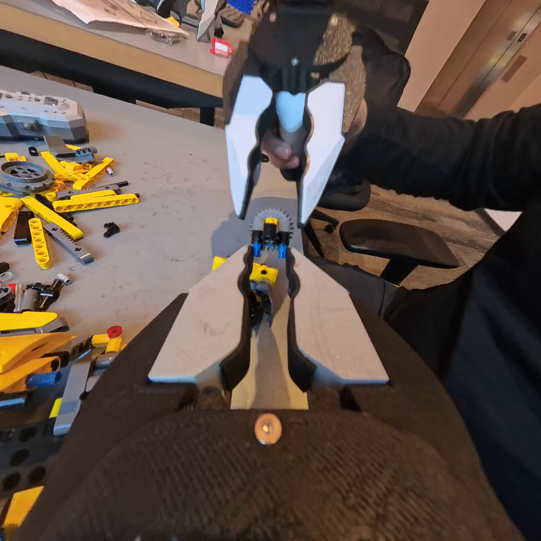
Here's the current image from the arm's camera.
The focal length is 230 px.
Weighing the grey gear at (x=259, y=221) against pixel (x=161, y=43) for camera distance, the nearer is the grey gear at (x=259, y=221).
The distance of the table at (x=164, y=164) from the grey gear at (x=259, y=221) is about 0.251 m.
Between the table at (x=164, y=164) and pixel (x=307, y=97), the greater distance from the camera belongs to the table at (x=164, y=164).
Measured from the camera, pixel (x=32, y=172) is 0.219 m away.
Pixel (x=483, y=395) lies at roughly 0.194 m from the camera.
